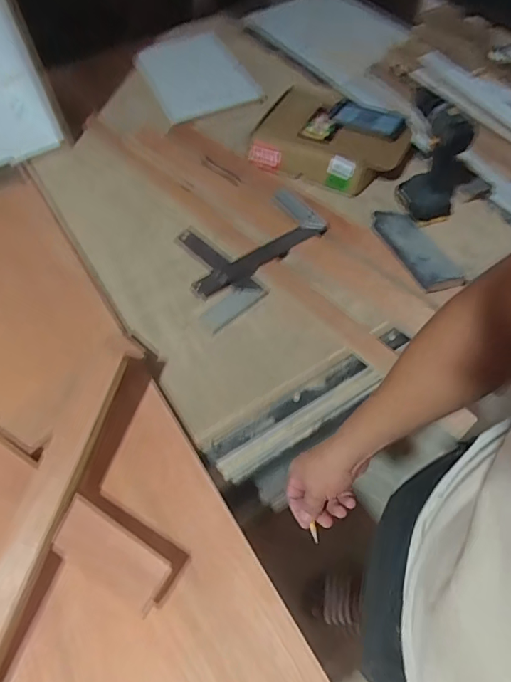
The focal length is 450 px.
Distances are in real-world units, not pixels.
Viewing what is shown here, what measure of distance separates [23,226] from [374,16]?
1362mm

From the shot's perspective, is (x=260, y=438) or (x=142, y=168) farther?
(x=142, y=168)

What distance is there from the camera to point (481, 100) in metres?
1.160

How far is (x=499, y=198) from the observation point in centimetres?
105.0

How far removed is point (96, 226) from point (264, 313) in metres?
0.442

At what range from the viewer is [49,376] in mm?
827

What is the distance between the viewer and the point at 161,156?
105.0 centimetres

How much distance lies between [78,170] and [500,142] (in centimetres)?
102.8

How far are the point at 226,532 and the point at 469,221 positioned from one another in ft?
2.668

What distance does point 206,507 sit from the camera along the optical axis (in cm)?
64.4

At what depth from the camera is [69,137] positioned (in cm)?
113.4

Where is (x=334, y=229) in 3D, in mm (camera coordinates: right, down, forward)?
(163, -229, 927)

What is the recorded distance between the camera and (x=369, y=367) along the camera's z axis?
31.37 inches

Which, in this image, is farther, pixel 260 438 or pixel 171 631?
pixel 260 438

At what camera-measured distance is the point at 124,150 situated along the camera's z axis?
1.080 m

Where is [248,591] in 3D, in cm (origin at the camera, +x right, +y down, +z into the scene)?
(-0.9, 32.8, 59.2)

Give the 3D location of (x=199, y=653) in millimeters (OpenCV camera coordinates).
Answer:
(-69, 386, 557)

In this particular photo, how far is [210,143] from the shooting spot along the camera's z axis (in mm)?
1083

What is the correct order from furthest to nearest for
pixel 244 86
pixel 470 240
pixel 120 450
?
pixel 244 86 → pixel 470 240 → pixel 120 450

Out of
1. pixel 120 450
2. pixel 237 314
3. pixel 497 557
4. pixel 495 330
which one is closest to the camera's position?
pixel 497 557

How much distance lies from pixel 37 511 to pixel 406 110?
139.1cm

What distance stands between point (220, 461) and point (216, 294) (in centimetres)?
32.0
